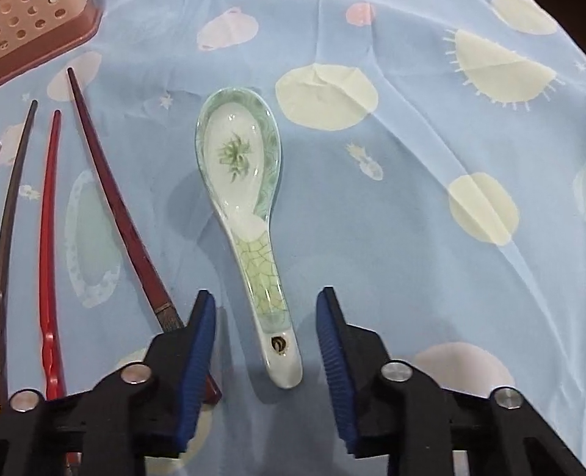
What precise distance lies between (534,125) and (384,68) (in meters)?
0.086

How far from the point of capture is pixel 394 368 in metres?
0.080

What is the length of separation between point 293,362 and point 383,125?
0.363 feet

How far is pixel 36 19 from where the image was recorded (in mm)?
209

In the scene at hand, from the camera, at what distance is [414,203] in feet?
0.486

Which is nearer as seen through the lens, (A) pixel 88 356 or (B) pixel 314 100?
(A) pixel 88 356

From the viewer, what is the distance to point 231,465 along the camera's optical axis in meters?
0.111

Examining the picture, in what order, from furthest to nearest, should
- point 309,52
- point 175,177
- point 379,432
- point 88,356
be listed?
point 309,52 → point 175,177 → point 88,356 → point 379,432

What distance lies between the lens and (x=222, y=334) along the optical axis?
0.436ft

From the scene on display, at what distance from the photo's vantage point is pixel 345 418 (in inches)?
3.06

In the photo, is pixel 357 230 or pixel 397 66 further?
pixel 397 66

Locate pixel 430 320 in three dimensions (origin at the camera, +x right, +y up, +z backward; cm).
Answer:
(4.9, -3.0, -12.7)

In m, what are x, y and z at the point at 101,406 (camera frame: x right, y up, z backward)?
(-0.038, -0.035, -0.065)

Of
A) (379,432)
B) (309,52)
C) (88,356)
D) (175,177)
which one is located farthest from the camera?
(309,52)

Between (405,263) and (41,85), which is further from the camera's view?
(41,85)

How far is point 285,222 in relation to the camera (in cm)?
15.1

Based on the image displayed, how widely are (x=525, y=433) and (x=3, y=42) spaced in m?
0.380

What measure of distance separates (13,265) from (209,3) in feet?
0.721

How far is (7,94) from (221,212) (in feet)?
0.753

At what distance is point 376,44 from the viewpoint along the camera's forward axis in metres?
0.192

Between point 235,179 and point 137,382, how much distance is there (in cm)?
9.8

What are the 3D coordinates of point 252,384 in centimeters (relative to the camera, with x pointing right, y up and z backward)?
(-1.3, -5.1, -12.4)

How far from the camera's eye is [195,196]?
160 mm
